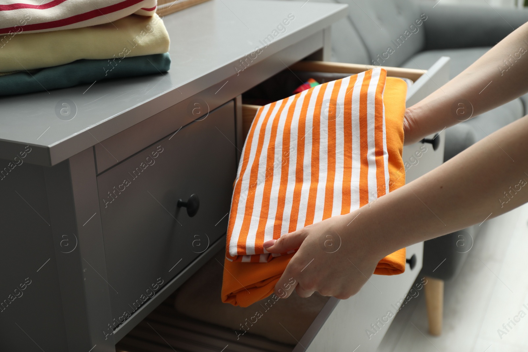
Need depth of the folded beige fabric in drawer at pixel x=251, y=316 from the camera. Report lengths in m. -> 1.167 m
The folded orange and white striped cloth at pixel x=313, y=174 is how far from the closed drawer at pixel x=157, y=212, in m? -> 0.219 m
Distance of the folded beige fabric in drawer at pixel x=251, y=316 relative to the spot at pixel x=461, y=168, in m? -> 0.474 m
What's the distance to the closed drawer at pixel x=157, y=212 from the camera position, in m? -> 0.992 m
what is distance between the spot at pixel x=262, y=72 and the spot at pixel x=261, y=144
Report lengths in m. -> 0.173 m
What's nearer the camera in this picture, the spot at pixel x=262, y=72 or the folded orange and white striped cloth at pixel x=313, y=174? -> the folded orange and white striped cloth at pixel x=313, y=174
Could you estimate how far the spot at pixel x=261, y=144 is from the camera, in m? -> 1.051 m
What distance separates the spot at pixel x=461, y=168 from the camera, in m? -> 0.840 m
